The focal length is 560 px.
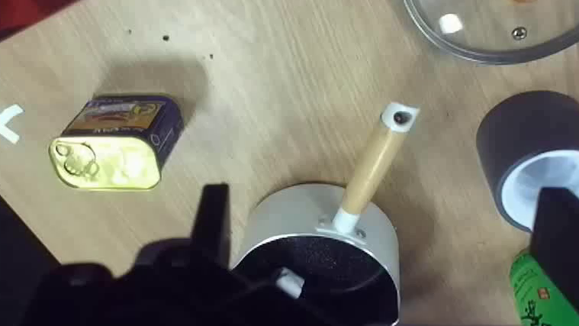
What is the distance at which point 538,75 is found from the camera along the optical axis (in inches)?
18.66

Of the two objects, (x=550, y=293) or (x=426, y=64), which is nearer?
(x=426, y=64)

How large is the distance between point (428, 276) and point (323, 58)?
28.5cm

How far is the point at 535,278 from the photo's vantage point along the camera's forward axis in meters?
0.549

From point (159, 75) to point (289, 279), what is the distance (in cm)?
25.5

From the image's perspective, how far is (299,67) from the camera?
19.45 inches

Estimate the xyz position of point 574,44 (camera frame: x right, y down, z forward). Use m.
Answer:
(0.233, -0.097, 0.456)

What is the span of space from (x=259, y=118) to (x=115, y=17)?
15.8cm

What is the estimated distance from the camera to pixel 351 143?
1.750ft

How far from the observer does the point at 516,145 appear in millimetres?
442

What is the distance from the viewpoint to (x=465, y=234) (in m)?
0.584

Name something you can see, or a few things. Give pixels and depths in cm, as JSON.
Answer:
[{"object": "pull-tab can", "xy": [117, 143], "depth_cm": 47.3}, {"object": "tabletop", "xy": [282, 50], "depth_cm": 48.6}]

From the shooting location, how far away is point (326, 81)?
1.633 ft

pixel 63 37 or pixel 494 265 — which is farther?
pixel 494 265

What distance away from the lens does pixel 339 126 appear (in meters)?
0.524

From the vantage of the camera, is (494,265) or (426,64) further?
(494,265)

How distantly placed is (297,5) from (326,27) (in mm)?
31

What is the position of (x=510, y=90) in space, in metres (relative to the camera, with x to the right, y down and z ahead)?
(0.192, -0.063, 0.485)
